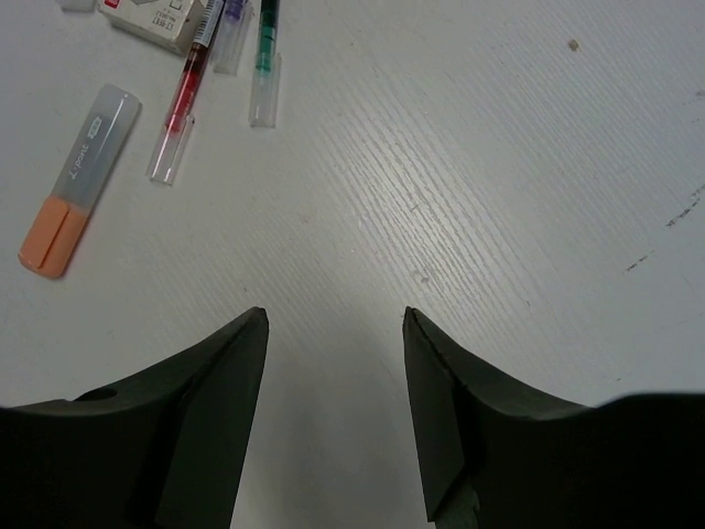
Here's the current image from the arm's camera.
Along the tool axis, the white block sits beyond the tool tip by 185 millimeters.
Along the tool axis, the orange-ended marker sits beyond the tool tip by 112 millimeters.
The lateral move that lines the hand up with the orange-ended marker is 153 millimeters to the left.
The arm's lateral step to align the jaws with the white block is 112 millimeters to the left.
